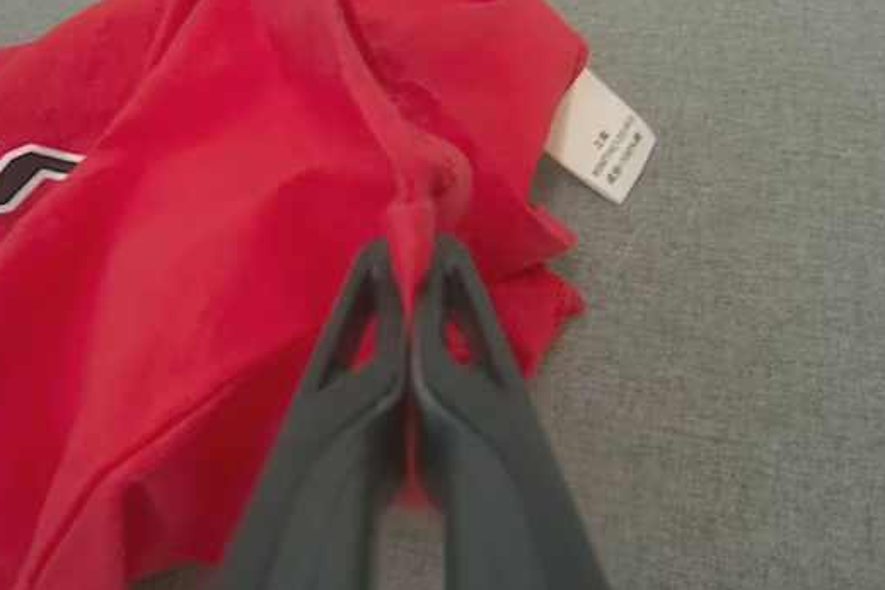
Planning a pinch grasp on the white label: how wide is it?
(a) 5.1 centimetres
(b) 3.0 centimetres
(b)
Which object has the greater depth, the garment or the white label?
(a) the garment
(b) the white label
(b)
